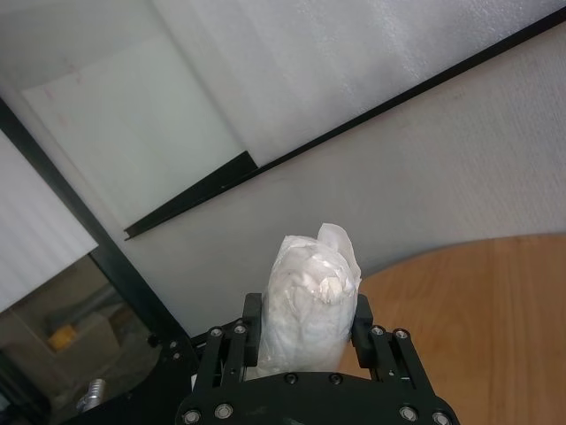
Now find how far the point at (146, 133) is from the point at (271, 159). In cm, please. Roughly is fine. Around 51 cm.
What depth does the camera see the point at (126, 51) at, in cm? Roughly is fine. 84 cm or so.
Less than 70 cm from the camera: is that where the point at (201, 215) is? Nope.
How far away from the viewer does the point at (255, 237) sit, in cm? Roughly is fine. 96 cm or so.
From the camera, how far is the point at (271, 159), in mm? Roughly 687 mm.
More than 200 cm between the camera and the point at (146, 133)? Nope.
